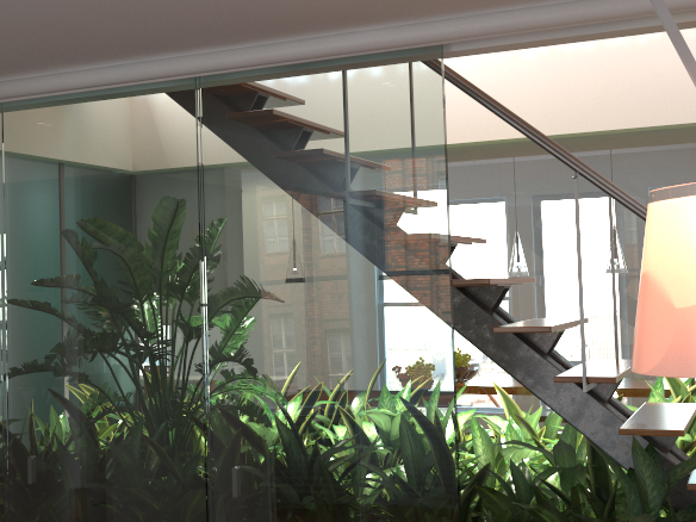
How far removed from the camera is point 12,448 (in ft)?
13.4

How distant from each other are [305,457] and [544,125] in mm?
2744

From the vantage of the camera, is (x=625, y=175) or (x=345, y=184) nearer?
(x=345, y=184)

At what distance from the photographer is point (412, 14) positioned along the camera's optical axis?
10.9ft

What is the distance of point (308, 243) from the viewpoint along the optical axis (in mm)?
3636

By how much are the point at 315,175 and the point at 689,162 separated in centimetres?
269

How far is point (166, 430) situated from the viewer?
3.83 metres

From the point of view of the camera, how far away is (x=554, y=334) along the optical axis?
3.91 metres

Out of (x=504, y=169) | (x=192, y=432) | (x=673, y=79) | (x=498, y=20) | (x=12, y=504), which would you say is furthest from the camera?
(x=504, y=169)

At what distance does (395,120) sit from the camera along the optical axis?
352 cm

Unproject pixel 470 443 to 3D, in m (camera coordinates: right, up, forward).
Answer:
(0.57, -0.86, 5.06)

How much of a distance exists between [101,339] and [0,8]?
54.7 inches

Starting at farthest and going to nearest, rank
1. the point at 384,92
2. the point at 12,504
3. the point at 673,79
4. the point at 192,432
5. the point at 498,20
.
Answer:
1. the point at 673,79
2. the point at 12,504
3. the point at 192,432
4. the point at 384,92
5. the point at 498,20

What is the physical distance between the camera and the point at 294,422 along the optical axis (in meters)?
3.65

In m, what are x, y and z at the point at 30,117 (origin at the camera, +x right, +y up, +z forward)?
(-1.25, 0.57, 4.08)

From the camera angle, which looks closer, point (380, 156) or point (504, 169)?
point (380, 156)

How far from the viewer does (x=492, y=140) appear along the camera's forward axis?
5778 millimetres

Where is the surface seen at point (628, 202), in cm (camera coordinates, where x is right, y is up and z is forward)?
(90, 19, 347)

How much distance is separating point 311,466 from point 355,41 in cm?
144

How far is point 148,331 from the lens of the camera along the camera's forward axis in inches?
152

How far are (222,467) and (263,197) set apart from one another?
97 cm

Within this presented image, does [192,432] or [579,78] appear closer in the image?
[192,432]

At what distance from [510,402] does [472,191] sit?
122 centimetres
